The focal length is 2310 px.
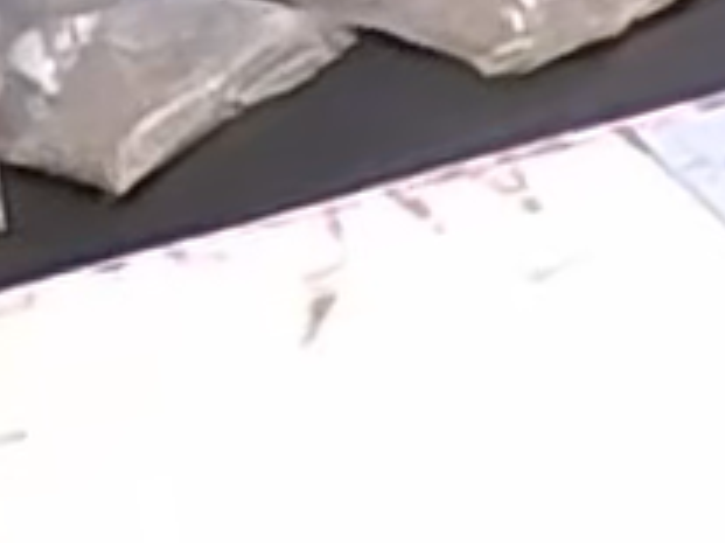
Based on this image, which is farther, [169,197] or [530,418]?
[169,197]

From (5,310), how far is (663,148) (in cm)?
24.9

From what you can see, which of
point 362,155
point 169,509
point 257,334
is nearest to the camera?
point 169,509

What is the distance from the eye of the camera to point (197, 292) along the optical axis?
80.1cm

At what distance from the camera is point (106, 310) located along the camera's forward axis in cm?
79.4

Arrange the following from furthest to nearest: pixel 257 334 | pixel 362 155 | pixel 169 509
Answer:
pixel 362 155, pixel 257 334, pixel 169 509

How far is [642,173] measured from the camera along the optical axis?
837 millimetres

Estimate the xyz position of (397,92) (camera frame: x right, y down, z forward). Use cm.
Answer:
(1.4, -7.0, 90.5)

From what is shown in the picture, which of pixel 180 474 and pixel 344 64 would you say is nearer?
pixel 180 474

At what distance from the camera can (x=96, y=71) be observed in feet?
3.024

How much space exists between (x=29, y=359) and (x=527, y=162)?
0.201 meters

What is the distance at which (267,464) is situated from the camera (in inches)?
28.84

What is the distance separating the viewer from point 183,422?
2.456 ft

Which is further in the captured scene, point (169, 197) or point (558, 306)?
point (169, 197)

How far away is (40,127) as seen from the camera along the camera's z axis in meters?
0.887

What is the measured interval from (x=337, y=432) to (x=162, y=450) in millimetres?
57

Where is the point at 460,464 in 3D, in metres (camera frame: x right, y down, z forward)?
(0.031, 0.061, 0.730)

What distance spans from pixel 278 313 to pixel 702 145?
0.182 meters

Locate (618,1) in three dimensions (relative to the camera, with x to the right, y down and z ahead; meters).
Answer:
(0.105, -0.110, 0.946)

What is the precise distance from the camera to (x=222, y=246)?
82.6cm

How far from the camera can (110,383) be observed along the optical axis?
2.493ft

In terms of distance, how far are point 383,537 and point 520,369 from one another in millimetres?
90

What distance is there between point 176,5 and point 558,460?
1.058ft
